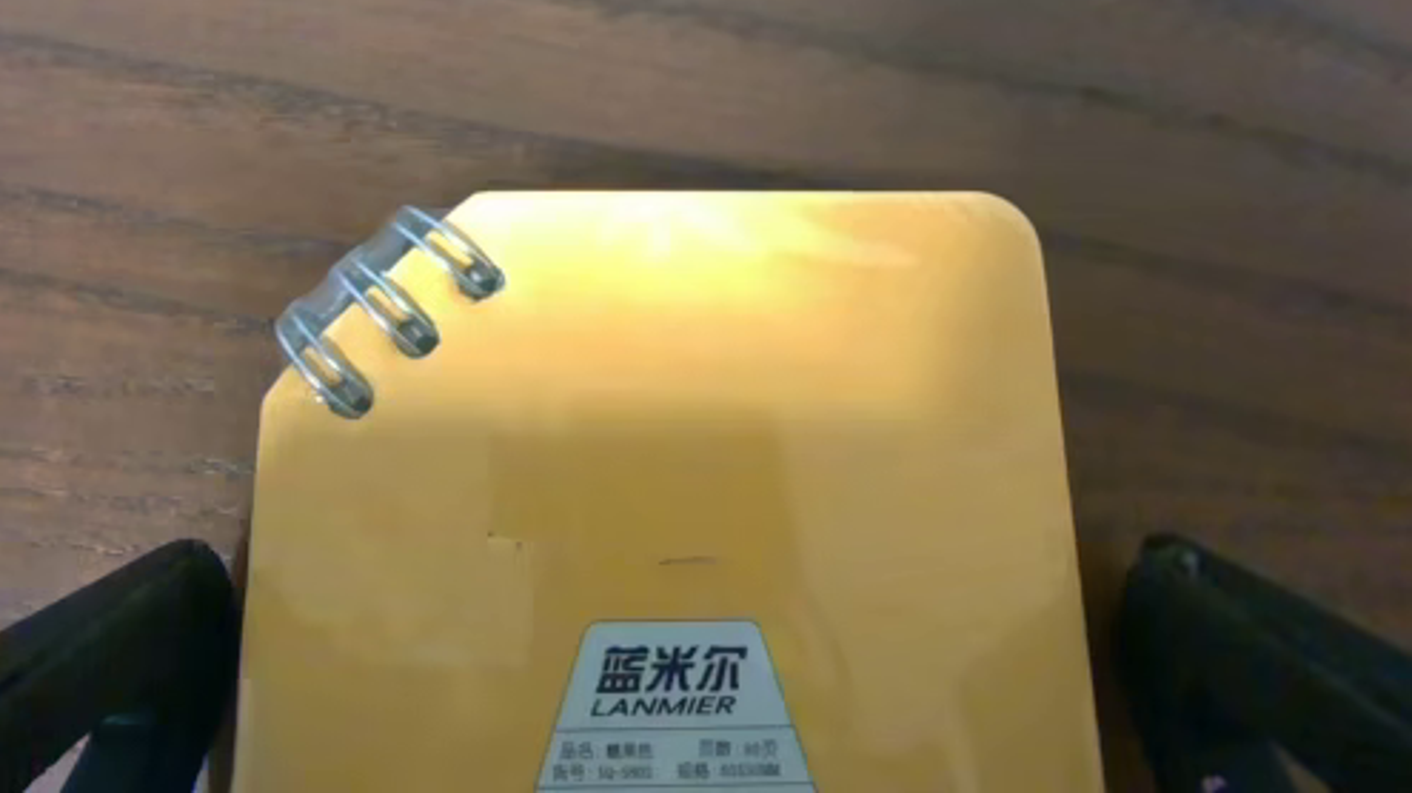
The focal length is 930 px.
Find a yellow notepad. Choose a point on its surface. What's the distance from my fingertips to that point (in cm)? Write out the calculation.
Where the fingertips would meet: pixel (659, 615), depth ≈ 9.5 cm
Yellow notepad: pixel (666, 549), depth ≈ 8.8 cm
Ahead = object depth - fingertip depth = 8.8 - 9.5 = -0.7 cm
Right of the fingertips ≈ 0.1 cm
Down from the fingertips ≈ -0.9 cm
Distance = √(ahead² + right² + down²) = √((-0.7)² + 0.1² + (-0.9)²) = 1.1 cm
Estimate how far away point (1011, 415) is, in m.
0.091
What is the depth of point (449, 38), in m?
0.117
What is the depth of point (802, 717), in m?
0.084
